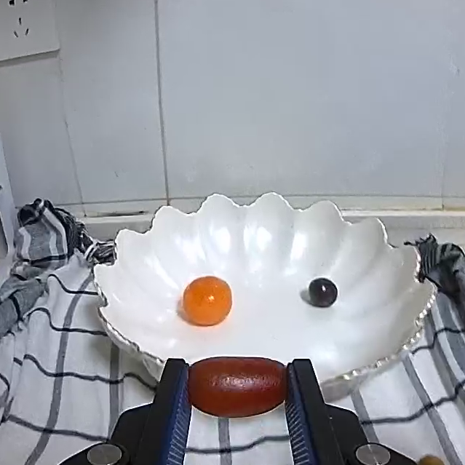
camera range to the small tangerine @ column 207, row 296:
386 millimeters
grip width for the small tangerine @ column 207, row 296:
43 millimeters
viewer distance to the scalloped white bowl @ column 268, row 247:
482 millimeters
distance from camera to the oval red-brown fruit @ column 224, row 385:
113 millimeters
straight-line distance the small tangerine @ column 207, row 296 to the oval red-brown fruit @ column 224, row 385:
274 millimeters
